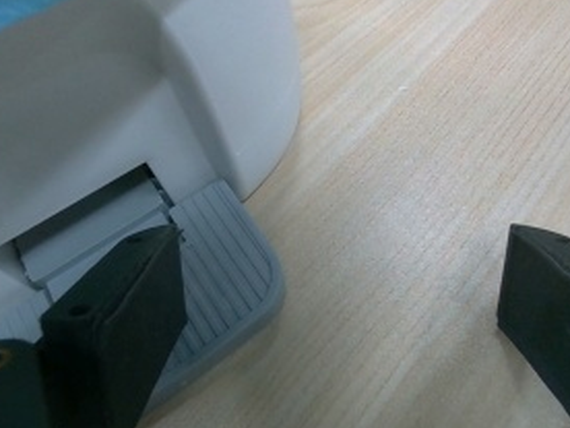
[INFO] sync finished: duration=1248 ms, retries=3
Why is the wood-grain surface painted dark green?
It isn't dark green; the wood-grain surface is a light beige.
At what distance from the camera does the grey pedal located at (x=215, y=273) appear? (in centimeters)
The depth is 11.2 centimeters.
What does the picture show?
Two dark gripper fingers are over a light wood-grain surface, beside a pale grey plastic object with a ribbed grey pedal-like part.
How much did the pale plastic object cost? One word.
Unknown
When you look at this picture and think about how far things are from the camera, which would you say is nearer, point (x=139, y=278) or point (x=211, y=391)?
Should be point (x=139, y=278).
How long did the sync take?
1248 ms
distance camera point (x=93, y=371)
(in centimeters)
The camera is 6.4 centimeters from point (x=93, y=371).
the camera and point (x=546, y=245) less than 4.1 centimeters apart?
no
